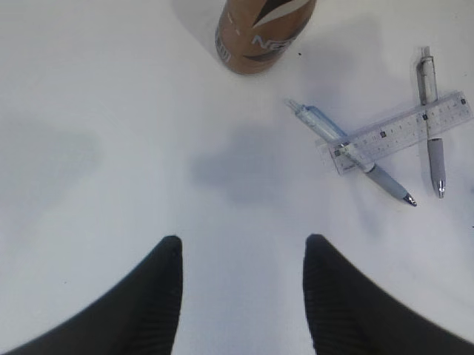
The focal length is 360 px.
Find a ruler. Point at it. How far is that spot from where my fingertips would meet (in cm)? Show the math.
Where the fingertips would meet: at (244, 261), depth ~ 12.0 cm
Ruler: at (378, 140), depth ~ 32.8 cm
Ahead = object depth - fingertip depth = 32.8 - 12.0 = 20.8 cm
Right of the fingertips ~ 12.4 cm
Down from the fingertips ~ -5.4 cm
Distance = sqrt(ahead**2 + right**2 + down**2) = sqrt(20.8**2 + 12.4**2 + (-5.4)**2) = 24.8 cm
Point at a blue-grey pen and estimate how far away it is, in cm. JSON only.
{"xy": [312, 116], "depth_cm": 31.7}
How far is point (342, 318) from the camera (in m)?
0.083
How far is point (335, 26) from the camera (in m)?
0.348
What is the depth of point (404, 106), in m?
0.354
